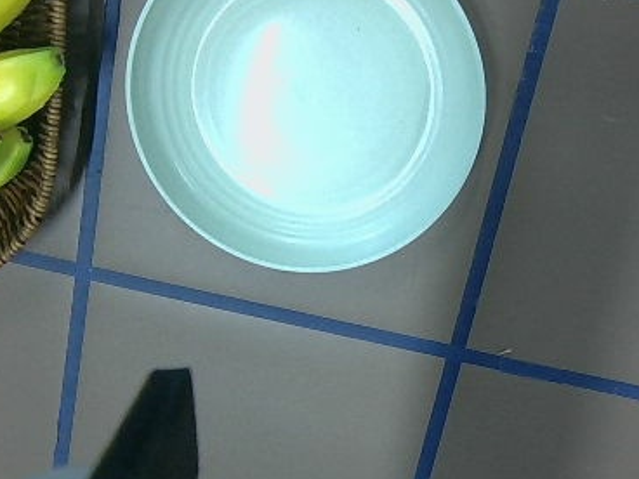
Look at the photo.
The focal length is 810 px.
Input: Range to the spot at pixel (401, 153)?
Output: 45.7 cm.
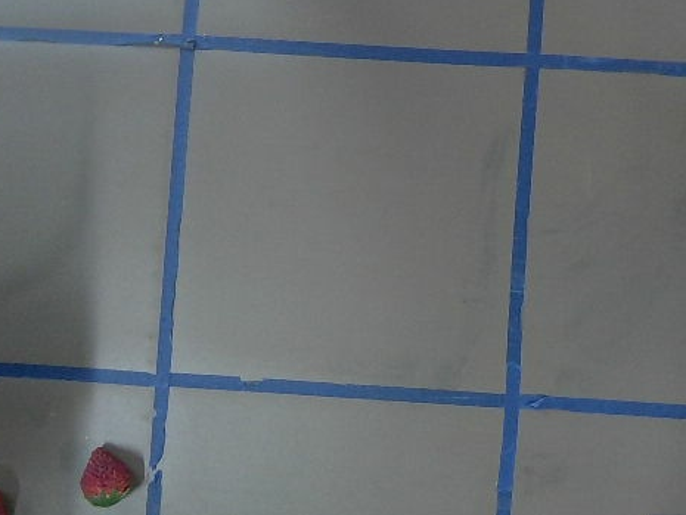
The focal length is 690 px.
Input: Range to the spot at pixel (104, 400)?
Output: 48.5 cm.
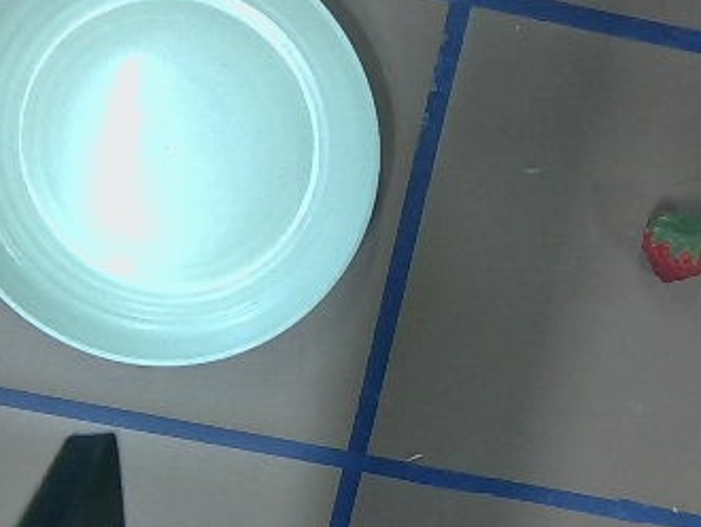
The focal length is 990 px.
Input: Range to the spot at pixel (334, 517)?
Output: 51.4 cm.
